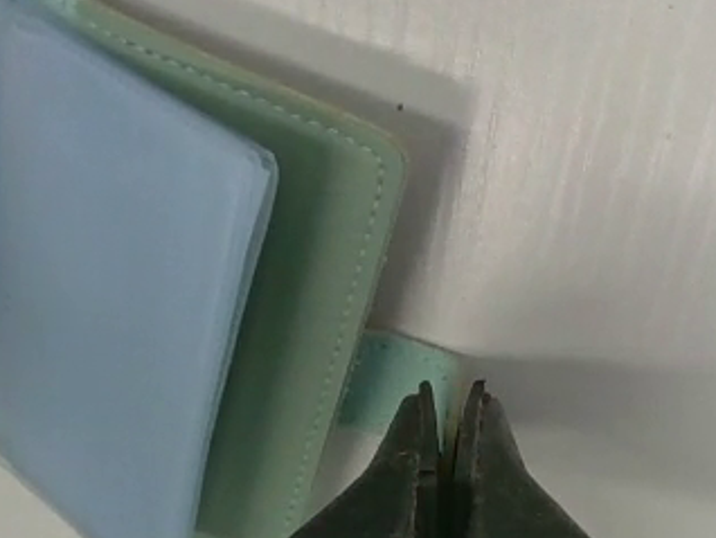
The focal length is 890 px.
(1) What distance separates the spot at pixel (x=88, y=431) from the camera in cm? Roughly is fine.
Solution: 16
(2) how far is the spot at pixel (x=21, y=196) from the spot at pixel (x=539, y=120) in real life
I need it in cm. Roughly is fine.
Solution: 9
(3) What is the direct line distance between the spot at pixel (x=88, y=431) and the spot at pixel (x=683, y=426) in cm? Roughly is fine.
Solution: 11
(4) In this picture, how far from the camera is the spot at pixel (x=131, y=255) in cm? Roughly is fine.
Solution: 15
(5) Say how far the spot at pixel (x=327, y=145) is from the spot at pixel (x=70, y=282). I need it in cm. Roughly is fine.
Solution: 5
